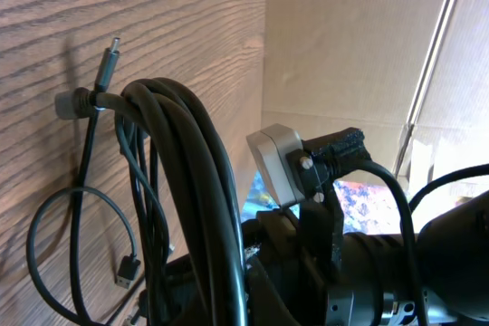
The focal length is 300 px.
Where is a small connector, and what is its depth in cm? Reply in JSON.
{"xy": [129, 265], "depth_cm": 25.1}
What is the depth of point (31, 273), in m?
0.161
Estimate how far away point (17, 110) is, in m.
0.145
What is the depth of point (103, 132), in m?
0.211
